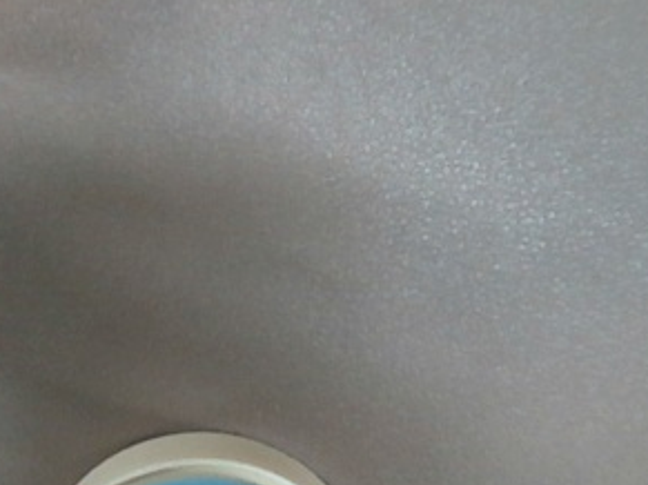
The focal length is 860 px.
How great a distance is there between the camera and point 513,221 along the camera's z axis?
0.498 ft

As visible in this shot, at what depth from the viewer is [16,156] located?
0.14 metres

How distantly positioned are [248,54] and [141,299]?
1.77 inches

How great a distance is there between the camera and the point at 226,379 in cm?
14.8

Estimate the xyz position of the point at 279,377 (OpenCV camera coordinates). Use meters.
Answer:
(-0.008, 0.024, 0.149)

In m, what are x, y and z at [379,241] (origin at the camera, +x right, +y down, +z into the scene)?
(0.009, 0.000, 0.150)

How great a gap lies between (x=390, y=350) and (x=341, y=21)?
0.06 m

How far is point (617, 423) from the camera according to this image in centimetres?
15.7

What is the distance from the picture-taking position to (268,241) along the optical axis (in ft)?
0.48

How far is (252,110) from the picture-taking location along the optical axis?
0.15m

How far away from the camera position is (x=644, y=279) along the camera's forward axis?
155mm

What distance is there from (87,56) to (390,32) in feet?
0.17

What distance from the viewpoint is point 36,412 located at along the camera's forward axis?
5.72 inches

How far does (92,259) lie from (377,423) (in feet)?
0.19

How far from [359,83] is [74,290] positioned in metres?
0.06

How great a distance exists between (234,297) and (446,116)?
0.155ft

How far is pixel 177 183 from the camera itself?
5.72 inches

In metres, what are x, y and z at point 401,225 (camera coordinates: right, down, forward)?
(0.013, -0.003, 0.150)
